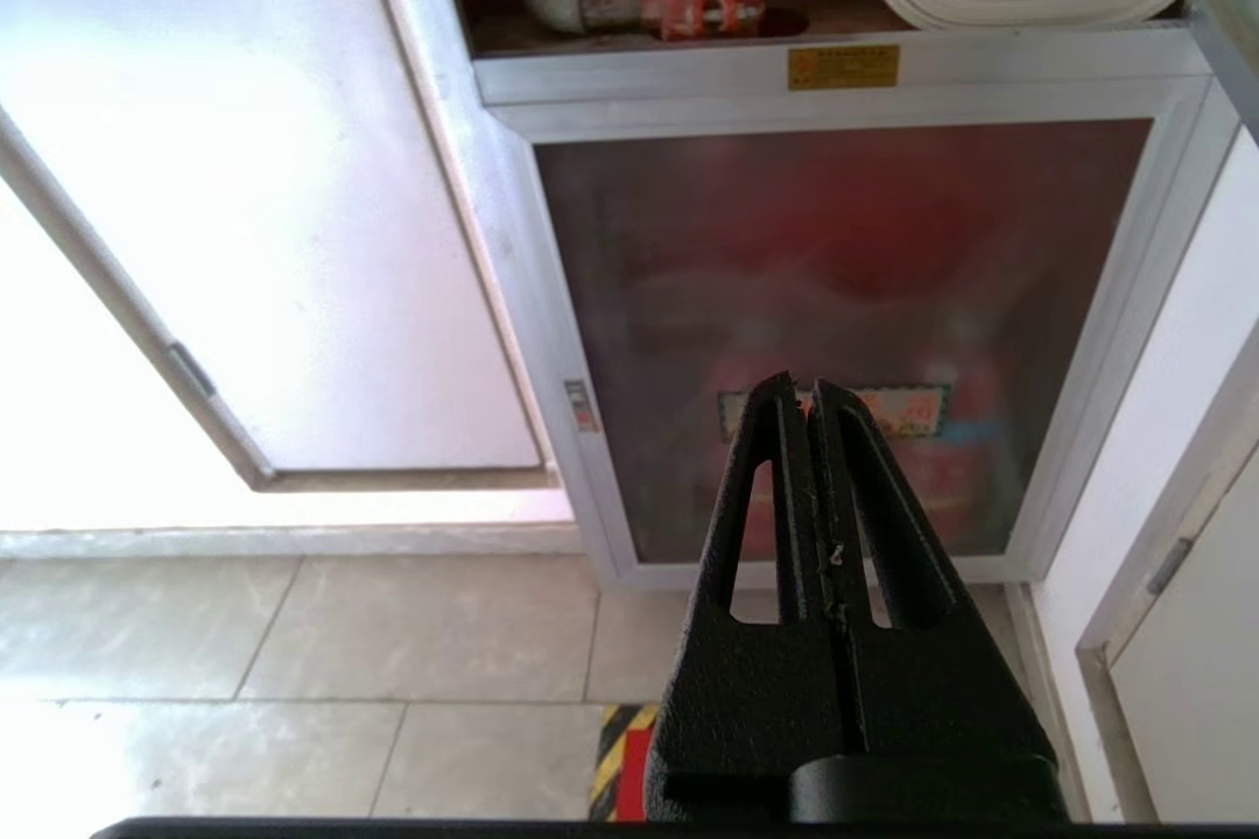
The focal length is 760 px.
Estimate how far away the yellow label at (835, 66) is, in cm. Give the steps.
Real size: about 9.2 cm
Edge pixels: (788, 69), (897, 64)
Apparent size = sqrt((897 - 788)^2 + (69 - 64)^2) = 109 px
Depth = focal length * real size / apparent size = 760 * 9.2 / 109 = 64.1 cm
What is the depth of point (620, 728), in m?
1.215
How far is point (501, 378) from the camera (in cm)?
118.9
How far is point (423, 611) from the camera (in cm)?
137.4
